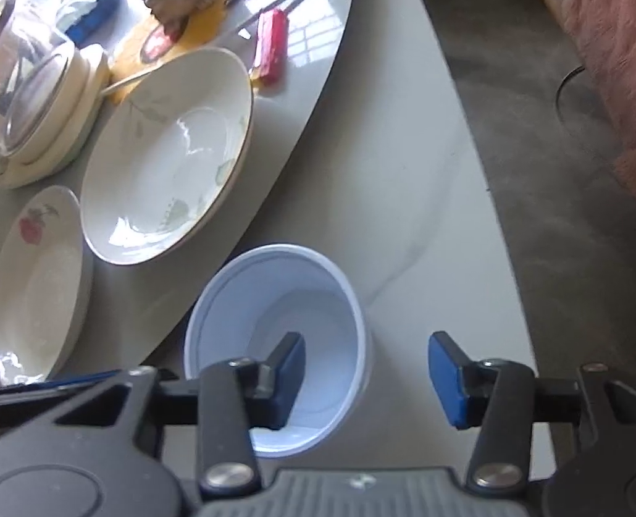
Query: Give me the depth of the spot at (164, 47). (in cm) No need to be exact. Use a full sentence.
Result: The depth of the spot at (164, 47) is 44 cm.
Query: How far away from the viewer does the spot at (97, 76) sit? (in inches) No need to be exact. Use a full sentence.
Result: In camera coordinates, the spot at (97, 76) has a depth of 17 in.
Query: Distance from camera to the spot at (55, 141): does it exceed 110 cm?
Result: No
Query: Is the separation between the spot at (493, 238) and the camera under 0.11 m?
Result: No
